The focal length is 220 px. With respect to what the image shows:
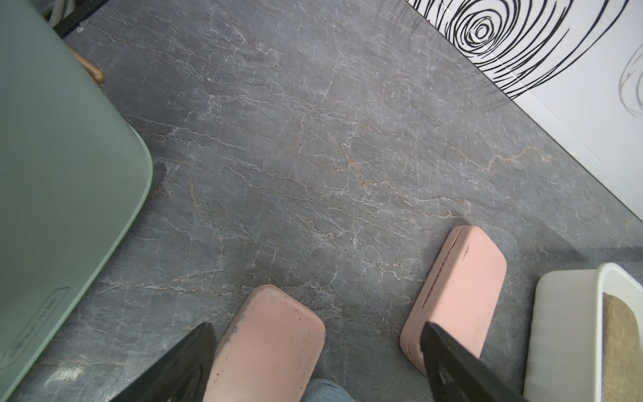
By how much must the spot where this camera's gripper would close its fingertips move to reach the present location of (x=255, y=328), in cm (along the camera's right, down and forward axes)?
(-4.6, 3.4, 6.7)

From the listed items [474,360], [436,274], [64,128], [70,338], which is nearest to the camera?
[474,360]

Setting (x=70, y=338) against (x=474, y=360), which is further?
(x=70, y=338)

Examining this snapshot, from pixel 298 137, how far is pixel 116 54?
165 millimetres

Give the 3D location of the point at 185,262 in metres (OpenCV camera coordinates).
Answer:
(-0.107, 0.044, 0.179)

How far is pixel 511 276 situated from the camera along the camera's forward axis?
1.032ft

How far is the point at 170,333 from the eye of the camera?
16.7 cm

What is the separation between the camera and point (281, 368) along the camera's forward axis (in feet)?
0.534

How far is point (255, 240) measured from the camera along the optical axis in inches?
7.93

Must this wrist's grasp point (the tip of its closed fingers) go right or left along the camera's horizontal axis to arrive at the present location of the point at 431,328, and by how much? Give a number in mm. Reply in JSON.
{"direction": "right", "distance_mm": 44}

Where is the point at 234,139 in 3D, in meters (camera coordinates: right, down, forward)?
(-0.080, -0.057, 0.212)

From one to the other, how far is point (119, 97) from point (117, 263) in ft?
0.413

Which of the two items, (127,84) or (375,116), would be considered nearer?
(127,84)

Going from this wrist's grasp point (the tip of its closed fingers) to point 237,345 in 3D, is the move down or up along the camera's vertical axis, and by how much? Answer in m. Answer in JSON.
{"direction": "down", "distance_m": 0.042}

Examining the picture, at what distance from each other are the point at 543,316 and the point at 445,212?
18.1cm

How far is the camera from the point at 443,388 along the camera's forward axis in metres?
0.079

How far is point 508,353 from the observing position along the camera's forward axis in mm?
285

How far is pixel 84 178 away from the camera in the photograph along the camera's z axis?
0.110 meters

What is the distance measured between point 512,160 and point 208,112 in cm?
45.0

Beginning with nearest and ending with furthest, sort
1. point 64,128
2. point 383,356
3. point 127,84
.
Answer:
point 64,128, point 127,84, point 383,356

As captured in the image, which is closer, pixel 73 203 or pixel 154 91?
pixel 73 203

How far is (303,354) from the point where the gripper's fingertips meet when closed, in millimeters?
95

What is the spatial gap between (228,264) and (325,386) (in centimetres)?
11.9

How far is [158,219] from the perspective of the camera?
0.178m

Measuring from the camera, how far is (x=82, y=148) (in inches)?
4.14

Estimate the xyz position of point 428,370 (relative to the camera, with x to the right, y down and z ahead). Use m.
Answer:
(0.043, 0.062, 0.088)

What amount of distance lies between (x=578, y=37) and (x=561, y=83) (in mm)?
72
